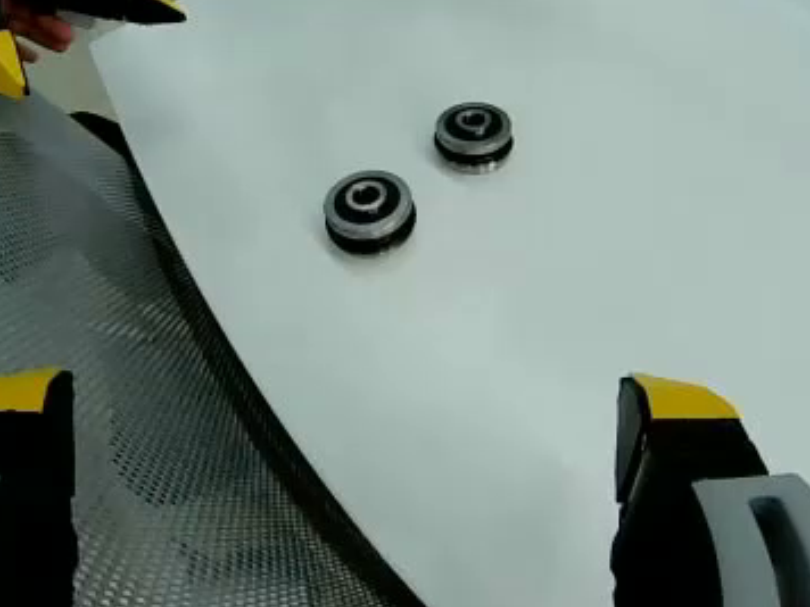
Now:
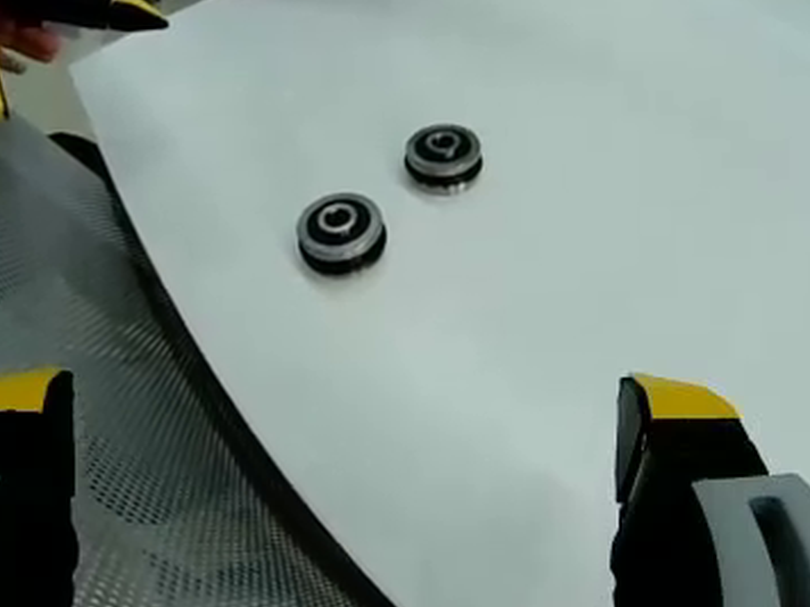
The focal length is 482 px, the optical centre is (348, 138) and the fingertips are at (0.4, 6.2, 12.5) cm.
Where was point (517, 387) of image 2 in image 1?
[539, 373]
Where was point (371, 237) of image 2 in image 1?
[400, 216]
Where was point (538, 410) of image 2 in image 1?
[557, 397]
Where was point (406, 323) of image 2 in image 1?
[434, 305]
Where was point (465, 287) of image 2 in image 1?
[494, 269]
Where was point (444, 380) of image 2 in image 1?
[471, 364]
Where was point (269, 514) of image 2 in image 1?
[288, 498]
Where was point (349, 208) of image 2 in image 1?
[378, 185]
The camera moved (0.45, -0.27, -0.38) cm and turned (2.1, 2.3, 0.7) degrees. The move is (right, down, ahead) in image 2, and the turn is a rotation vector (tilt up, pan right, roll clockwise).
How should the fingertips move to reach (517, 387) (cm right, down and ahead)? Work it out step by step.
Match in image 1: (539, 373)
Lens distortion: too large to triangulate
Depth by eye ≈ 16.5 cm
Right of the camera ≈ 6.7 cm
Down from the camera ≈ 9.9 cm
Offset = (right, down, depth) - fingertips = (6.7, 9.9, 16.5) - (0.4, 6.2, 12.5) = (6.3, 3.7, 4.0) cm
Between the fingers? no
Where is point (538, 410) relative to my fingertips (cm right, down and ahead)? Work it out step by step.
Match in image 1: (557, 397)
Lens distortion: too large to triangulate
Depth by eye ≈ 15.5 cm
Right of the camera ≈ 7.4 cm
Down from the camera ≈ 10.6 cm
Offset = (right, down, depth) - fingertips = (7.4, 10.6, 15.5) - (0.4, 6.2, 12.5) = (7.0, 4.4, 3.0) cm
Between the fingers? no
